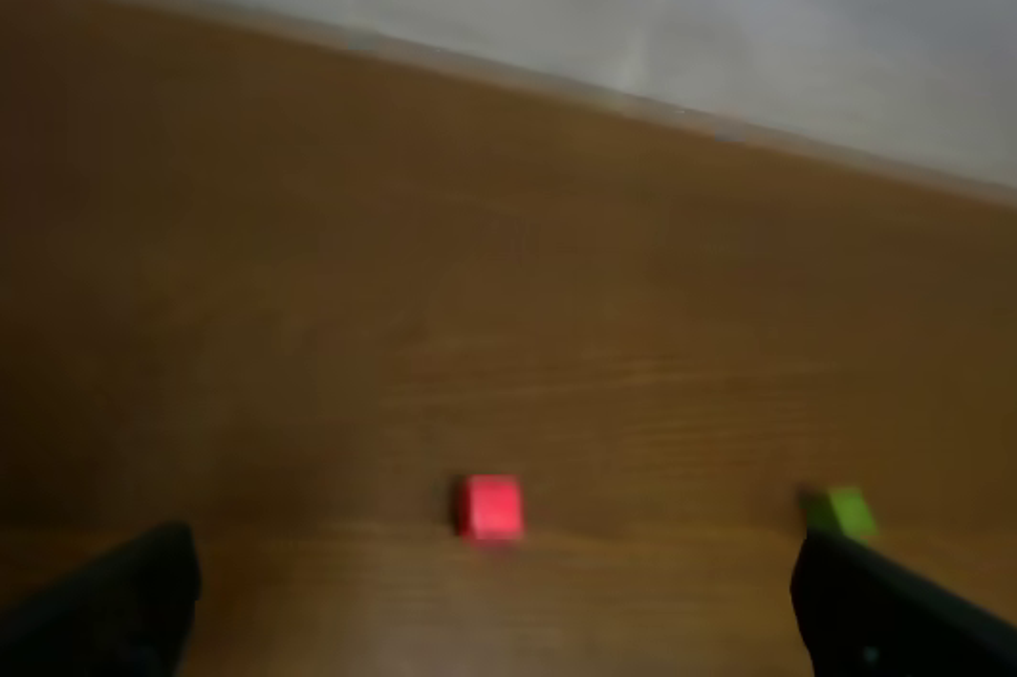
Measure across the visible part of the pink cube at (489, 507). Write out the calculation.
Real size: about 3.2 cm
Edges: (489, 475), (489, 540)
Size in pixels = 540 - 475 = 65 px
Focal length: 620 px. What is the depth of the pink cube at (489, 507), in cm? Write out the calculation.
Depth = focal length * real size / size in pixels = 620 * 3.2 / 65 = 30.5 cm
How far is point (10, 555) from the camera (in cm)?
26.0
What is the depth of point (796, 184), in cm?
58.0
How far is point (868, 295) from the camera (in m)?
0.529
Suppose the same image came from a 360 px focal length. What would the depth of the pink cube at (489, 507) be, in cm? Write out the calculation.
Depth = focal length * real size / size in pixels = 360 * 3.2 / 65 = 17.7 cm
